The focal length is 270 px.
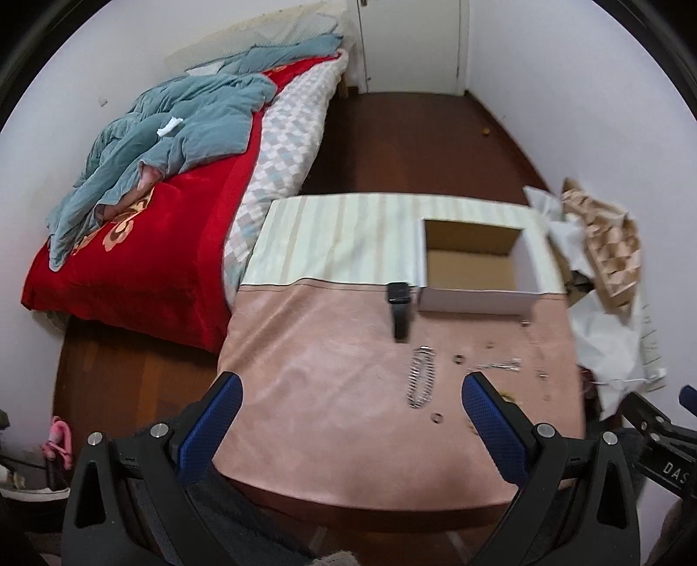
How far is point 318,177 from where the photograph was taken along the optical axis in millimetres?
1257

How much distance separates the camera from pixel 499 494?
0.242 meters

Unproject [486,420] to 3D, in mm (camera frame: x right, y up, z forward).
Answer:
(53, -48, 86)

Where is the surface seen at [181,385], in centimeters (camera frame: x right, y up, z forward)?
(-63.6, -33.6, 81.8)

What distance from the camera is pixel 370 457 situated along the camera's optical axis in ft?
0.970

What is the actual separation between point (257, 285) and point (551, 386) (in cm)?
50.3

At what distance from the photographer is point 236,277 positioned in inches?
17.57

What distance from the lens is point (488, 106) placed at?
142.9cm

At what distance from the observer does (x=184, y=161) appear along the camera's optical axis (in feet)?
1.915

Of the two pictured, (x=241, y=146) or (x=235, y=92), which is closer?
(x=241, y=146)

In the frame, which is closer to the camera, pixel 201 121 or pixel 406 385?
pixel 406 385

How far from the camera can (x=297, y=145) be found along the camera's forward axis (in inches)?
25.15

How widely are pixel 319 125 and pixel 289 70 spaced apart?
0.729 meters

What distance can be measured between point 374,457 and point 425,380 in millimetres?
123

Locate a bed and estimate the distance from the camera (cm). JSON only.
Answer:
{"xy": [131, 261], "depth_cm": 45.2}

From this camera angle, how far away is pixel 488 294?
1.054 feet

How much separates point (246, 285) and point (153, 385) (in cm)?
82.1

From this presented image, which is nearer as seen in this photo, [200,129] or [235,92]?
[200,129]
